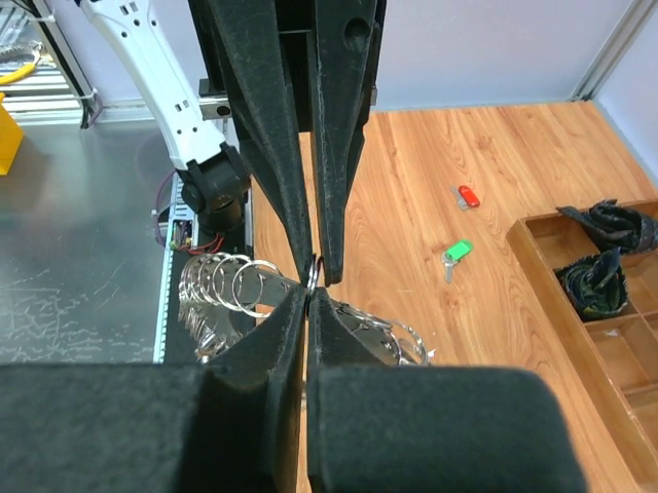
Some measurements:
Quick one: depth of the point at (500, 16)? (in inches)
28.1 in

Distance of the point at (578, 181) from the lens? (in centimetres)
70.2 cm

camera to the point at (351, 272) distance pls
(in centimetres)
58.7 cm

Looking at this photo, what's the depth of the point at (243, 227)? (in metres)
0.617 m

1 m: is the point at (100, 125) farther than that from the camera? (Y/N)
N

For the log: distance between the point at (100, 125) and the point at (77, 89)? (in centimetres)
6.9 cm

